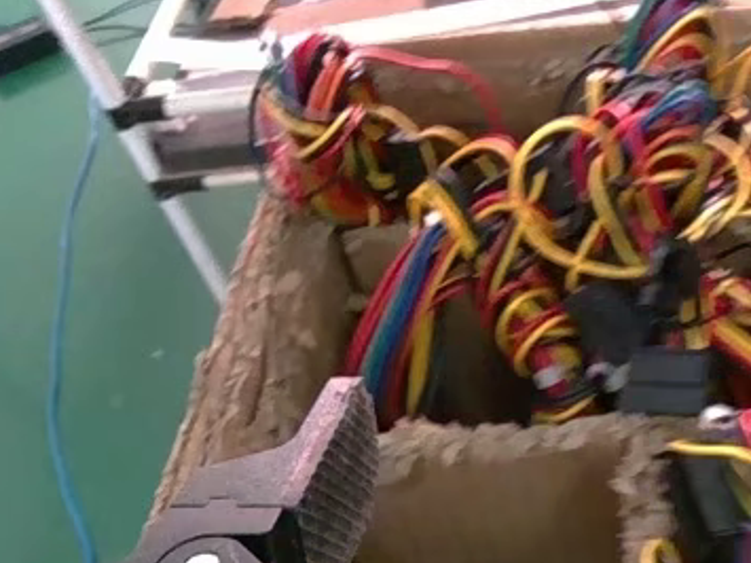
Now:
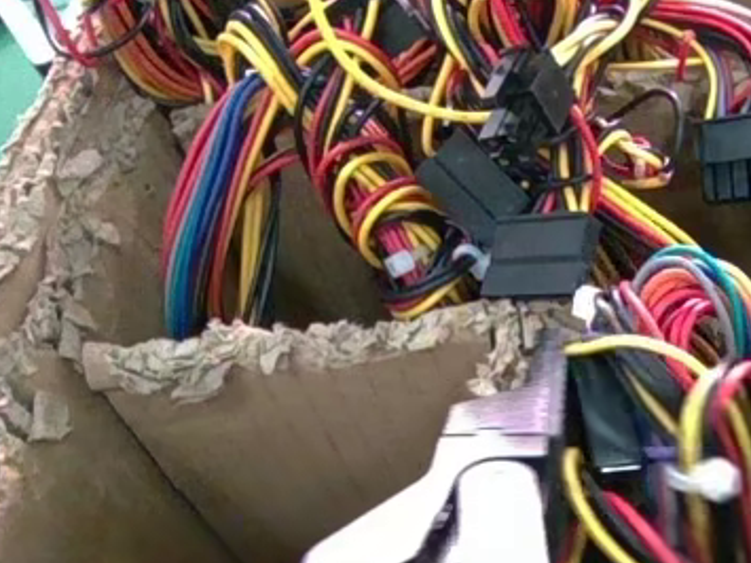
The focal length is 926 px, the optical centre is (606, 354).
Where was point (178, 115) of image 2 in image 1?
[350, 235]
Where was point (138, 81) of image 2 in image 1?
[324, 211]
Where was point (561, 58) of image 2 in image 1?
[694, 237]
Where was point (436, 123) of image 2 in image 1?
[585, 273]
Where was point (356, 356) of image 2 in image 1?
[516, 453]
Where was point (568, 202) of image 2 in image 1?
[690, 340]
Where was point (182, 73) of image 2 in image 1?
[356, 202]
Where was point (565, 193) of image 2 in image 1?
[688, 333]
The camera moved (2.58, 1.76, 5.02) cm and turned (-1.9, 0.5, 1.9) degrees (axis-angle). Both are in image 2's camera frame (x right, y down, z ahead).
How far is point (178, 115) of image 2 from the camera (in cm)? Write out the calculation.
Match in image 1: (350, 235)
Lens distortion: small
Corrected for the turn = (350, 235) rotated by (1.9, -0.5, -1.9) degrees = (336, 212)
Disparity in x = 336 − 178 = 158 px
Pixels from centre = 336 − 606 = -270 px
Depth = (focal length × move right − pixels from centre × move ahead) / disparity = (926 × 2.58 − (-270) × 5.02) / 158 = (2389.08 − (-1355.4)) / 158 = 3744.48 / 158 = 23.7 cm
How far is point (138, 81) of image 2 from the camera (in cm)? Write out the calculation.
Match in image 1: (324, 211)
Lens distortion: small
Corrected for the turn = (324, 211) rotated by (1.9, -0.5, -1.9) degrees = (308, 189)
Disparity in x = 308 − 138 = 170 px
Pixels from centre = 308 − 606 = -298 px
Depth = (focal length × move right − pixels from centre × move ahead) / disparity = (926 × 2.58 − (-298) × 5.02) / 170 = (2389.08 − (-1495.96)) / 170 = 3885.04 / 170 = 22.9 cm
